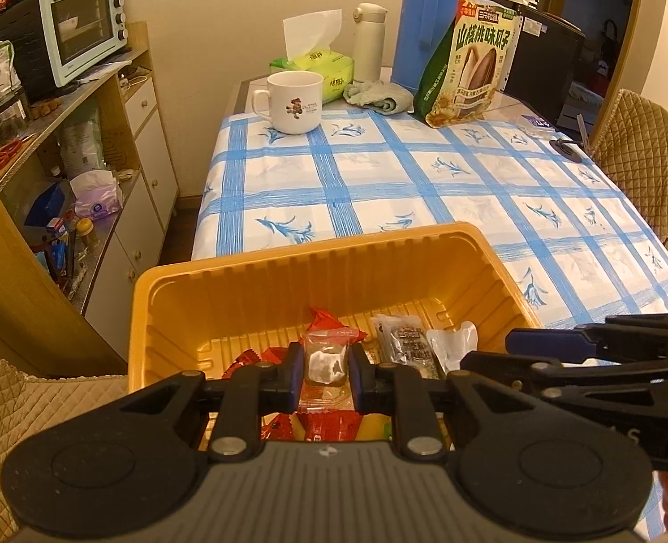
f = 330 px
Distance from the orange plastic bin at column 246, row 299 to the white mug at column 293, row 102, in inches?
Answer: ~12.6 in
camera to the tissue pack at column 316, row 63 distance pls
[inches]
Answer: ~20.2 in
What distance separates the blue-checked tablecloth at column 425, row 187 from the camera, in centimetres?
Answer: ~41.0 cm
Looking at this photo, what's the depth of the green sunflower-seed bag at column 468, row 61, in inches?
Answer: ~17.6 in
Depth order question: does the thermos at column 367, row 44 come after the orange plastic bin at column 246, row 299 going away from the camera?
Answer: Yes
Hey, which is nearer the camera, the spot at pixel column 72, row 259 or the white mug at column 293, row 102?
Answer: The white mug at column 293, row 102
